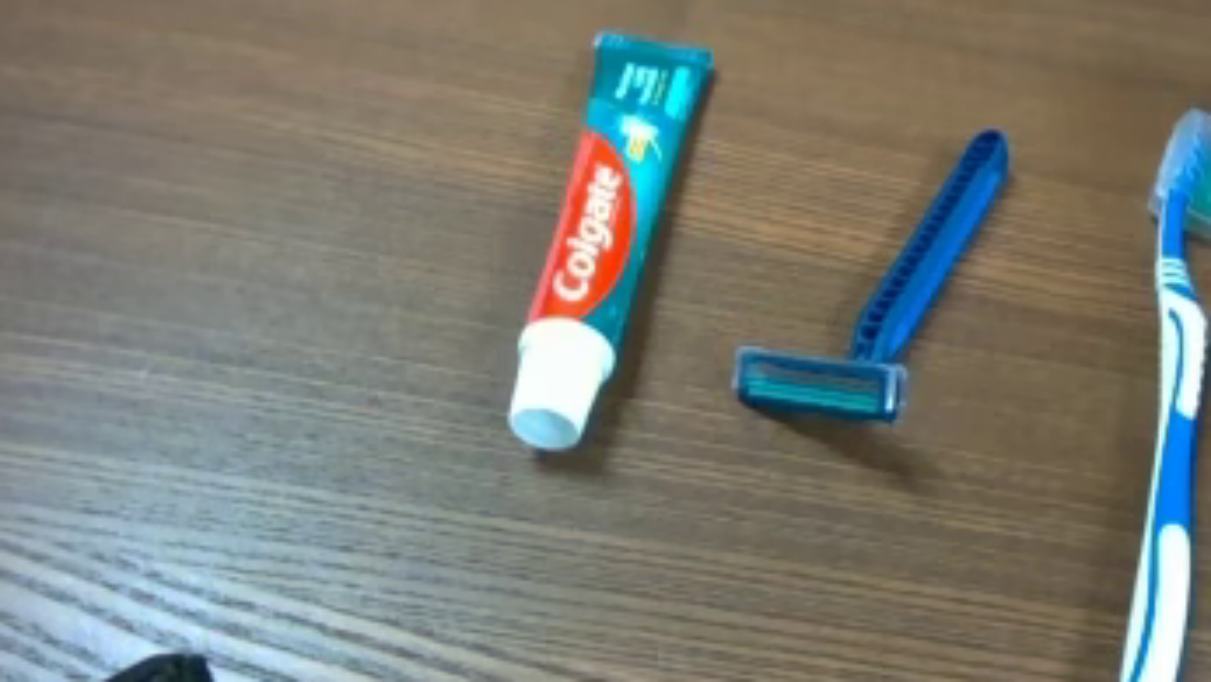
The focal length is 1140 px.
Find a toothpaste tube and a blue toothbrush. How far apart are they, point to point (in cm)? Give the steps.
Toothpaste tube: pixel (649, 78), depth ≈ 32.1 cm
Blue toothbrush: pixel (1202, 187), depth ≈ 31.3 cm
Offset in the image plane ≈ 15.7 cm
Depth offset = 32.1 - 31.3 = 0.8 cm
Straight-line distance = √(offset in the image plane² + depth offset²) = √(15.7² + 0.8²) = 15.7 cm
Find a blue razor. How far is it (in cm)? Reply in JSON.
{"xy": [789, 382], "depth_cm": 26.0}
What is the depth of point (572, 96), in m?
0.331
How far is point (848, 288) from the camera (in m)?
0.293
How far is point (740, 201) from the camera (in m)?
0.309
